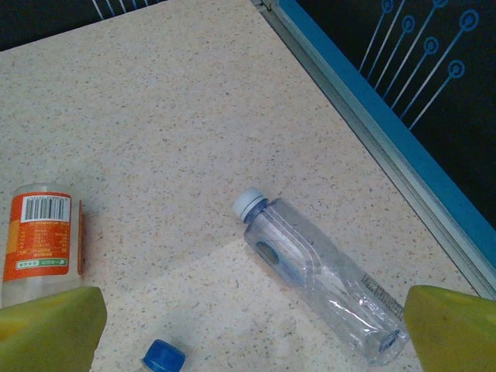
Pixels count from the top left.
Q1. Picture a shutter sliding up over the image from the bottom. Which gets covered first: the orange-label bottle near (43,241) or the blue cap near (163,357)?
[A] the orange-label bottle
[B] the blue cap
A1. B

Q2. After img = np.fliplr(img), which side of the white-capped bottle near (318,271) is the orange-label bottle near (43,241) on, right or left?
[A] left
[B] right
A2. B

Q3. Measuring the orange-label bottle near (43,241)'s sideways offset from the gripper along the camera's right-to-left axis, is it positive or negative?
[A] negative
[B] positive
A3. B

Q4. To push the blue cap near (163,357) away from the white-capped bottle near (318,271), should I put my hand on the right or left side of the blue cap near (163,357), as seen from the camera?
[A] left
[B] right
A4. B

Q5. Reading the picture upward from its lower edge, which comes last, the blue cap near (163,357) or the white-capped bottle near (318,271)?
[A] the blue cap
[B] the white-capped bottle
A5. B

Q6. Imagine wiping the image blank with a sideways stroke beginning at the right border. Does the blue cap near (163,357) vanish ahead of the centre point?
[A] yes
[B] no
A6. B

